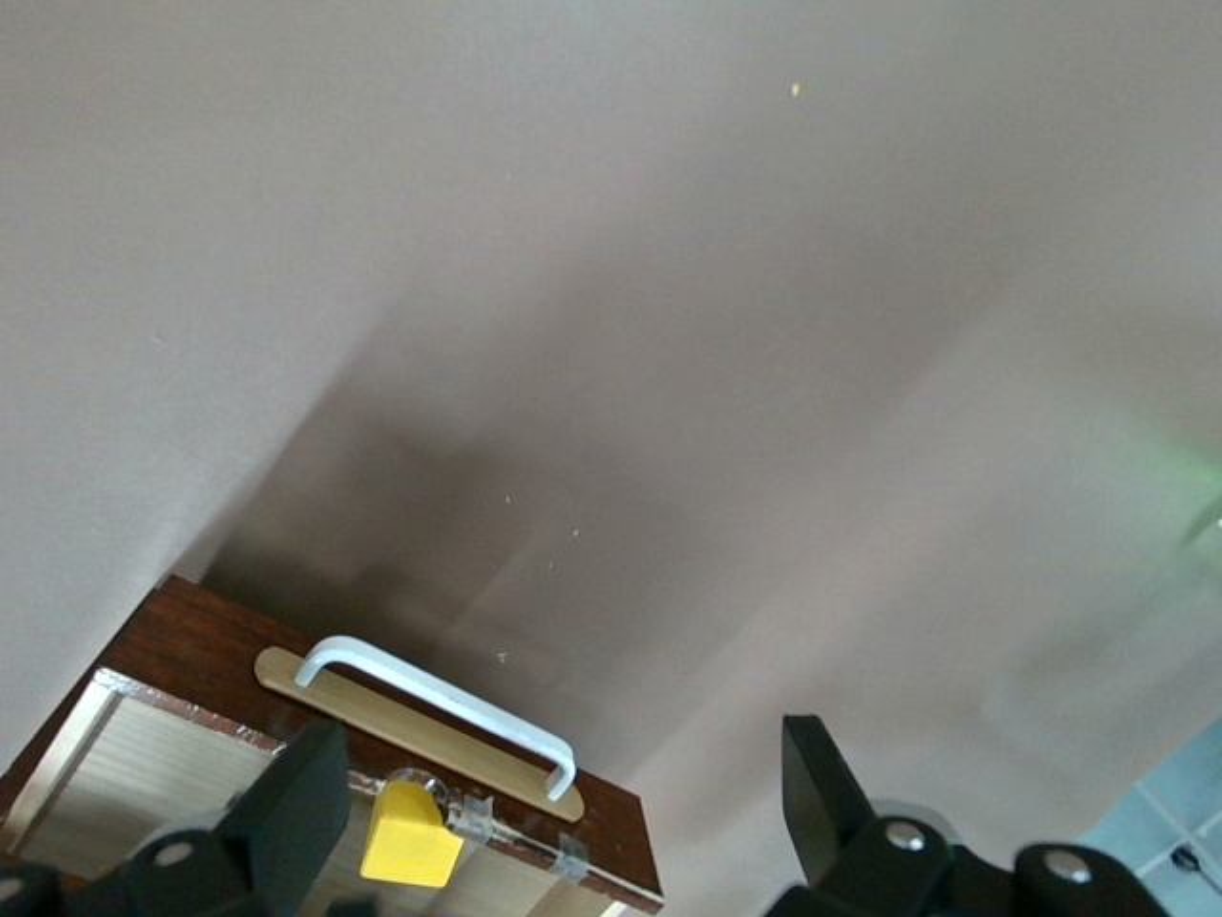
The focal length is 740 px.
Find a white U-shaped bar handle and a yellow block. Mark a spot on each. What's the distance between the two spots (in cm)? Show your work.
White U-shaped bar handle: pixel (346, 650), depth ≈ 37.5 cm
Yellow block: pixel (413, 849), depth ≈ 40.5 cm
Gap in the image plane ≈ 12.0 cm
Depth gap = 40.5 − 37.5 = 3.0 cm
Straight-line distance = √(gap in the image plane² + depth gap²) = √(12.0² + 3.0²) = 12.4 cm
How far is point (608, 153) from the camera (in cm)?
42.7
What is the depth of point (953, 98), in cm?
43.6
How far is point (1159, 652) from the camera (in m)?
0.653
